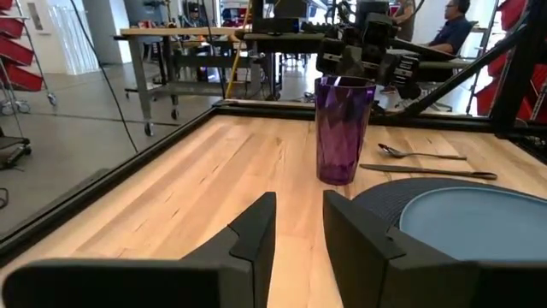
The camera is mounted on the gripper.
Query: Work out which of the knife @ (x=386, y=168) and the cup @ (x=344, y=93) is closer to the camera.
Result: I'd say the cup.
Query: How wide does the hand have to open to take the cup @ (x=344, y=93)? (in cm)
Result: Just about 7.0 centimetres.
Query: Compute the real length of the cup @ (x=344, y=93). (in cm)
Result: close to 17.1 centimetres
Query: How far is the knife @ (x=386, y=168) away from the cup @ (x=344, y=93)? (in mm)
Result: Looks like 193 millimetres.
